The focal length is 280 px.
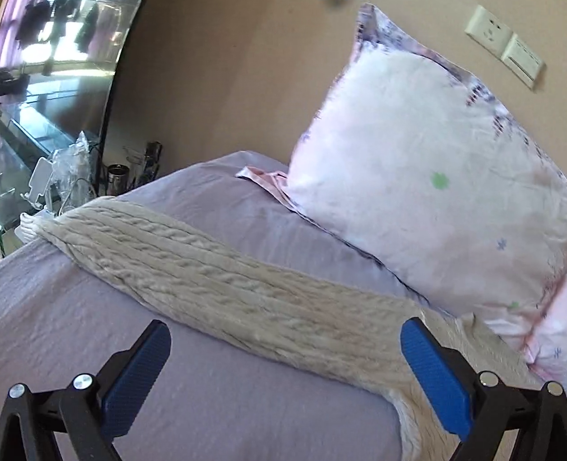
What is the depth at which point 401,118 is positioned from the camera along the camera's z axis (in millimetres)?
303

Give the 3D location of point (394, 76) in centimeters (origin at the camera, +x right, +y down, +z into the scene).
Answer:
(14.8, -21.0, 31.0)

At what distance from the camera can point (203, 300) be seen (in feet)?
0.625

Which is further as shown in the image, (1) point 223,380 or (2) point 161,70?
(2) point 161,70

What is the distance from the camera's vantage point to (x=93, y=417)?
0.045 m

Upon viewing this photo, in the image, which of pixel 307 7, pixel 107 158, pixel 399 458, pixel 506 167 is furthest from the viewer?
pixel 107 158

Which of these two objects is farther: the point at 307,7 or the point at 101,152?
the point at 101,152

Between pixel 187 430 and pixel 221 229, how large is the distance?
0.188 meters

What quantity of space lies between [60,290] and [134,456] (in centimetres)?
11.9

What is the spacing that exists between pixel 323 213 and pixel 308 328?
0.171 m

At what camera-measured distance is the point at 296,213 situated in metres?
0.360

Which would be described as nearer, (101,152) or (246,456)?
(246,456)

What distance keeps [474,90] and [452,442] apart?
0.444 metres

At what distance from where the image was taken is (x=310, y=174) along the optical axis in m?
0.343

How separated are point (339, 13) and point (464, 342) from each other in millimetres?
562

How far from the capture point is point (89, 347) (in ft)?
0.414

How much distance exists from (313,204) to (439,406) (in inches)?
11.62

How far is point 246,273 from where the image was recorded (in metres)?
0.232

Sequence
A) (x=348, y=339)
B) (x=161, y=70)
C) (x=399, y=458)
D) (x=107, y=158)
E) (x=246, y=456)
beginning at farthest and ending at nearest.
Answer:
(x=107, y=158) > (x=161, y=70) > (x=348, y=339) > (x=399, y=458) > (x=246, y=456)

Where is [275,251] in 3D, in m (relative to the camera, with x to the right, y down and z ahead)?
(-0.008, 0.021, 0.281)

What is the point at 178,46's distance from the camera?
1.533 feet

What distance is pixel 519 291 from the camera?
300 millimetres

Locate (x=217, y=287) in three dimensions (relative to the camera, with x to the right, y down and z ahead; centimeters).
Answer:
(-5.1, 4.4, 20.6)
